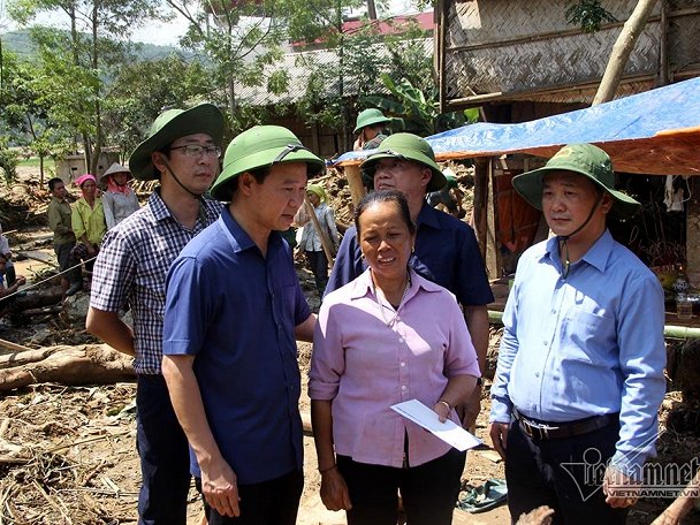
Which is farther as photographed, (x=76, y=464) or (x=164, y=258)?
(x=76, y=464)

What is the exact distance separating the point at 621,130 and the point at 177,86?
66.1ft

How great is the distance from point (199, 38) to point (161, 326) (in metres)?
21.6

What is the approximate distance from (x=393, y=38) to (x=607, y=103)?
1621cm

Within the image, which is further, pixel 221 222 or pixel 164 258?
pixel 164 258

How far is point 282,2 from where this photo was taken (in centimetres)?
2050

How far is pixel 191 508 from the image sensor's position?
3963 mm

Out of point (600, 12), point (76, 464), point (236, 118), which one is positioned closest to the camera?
point (76, 464)

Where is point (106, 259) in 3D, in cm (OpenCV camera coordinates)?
(-92, -1, 248)

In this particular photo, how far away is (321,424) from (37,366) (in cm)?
445

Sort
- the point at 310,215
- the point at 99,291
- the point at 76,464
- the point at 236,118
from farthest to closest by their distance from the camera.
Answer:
the point at 236,118
the point at 310,215
the point at 76,464
the point at 99,291

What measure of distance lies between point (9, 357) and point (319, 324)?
4891 millimetres

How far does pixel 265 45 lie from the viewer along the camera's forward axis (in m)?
21.1

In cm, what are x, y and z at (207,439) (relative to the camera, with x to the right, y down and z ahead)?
(-41, 50, 188)

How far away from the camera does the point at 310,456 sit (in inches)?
183

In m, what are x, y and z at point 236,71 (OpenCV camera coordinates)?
(-3.44, -5.78, 19.98)

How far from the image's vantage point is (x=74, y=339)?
7.62 m

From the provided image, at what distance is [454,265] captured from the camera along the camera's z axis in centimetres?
273

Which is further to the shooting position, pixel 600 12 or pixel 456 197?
pixel 456 197

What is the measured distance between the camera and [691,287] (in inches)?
228

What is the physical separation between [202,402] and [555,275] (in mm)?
1307

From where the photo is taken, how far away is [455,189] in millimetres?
13304

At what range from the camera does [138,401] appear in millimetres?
2542
